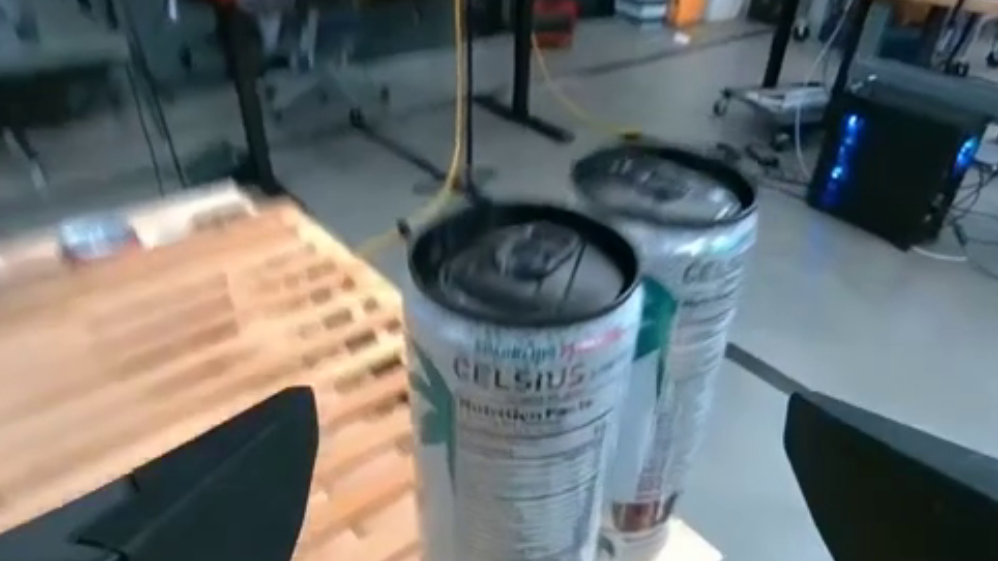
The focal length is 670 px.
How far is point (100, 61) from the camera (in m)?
0.94
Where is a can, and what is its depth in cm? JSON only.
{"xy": [522, 299], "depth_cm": 14.7}
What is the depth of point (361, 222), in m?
2.54
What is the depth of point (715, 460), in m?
1.63
